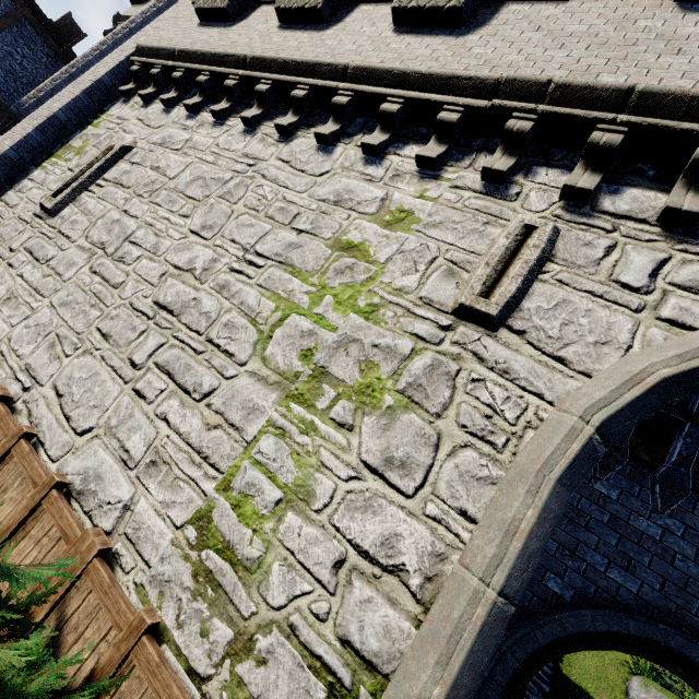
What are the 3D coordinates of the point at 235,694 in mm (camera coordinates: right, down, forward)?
(-913, 2756, 2795)

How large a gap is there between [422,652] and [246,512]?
1880 mm

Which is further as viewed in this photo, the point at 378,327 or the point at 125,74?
the point at 125,74

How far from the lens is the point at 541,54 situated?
4.78m

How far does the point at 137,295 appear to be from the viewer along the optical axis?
5.41m

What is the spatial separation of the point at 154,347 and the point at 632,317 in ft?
18.4

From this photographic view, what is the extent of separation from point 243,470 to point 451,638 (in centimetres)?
231

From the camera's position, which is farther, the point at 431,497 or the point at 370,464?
the point at 370,464

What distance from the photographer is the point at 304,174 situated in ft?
18.9

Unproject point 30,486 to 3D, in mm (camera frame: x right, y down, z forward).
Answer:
(-3692, 1584, 4039)

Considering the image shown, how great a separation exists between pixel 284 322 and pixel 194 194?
11.9ft

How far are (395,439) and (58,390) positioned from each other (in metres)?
4.77

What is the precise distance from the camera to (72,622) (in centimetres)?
322

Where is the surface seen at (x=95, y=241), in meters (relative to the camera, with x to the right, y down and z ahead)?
(-4.65, -1.97, 6.39)

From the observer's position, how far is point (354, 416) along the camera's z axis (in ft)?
11.8

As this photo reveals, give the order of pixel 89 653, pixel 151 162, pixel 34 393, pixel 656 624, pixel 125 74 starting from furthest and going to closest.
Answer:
pixel 125 74, pixel 151 162, pixel 34 393, pixel 656 624, pixel 89 653

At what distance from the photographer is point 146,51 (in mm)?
9031

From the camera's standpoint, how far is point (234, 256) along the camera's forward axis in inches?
207

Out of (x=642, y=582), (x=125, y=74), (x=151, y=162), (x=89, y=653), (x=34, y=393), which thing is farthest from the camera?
(x=125, y=74)

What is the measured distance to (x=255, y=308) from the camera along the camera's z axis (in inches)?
184

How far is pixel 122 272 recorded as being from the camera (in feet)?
18.9

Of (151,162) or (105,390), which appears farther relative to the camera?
(151,162)

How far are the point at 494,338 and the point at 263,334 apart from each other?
107 inches
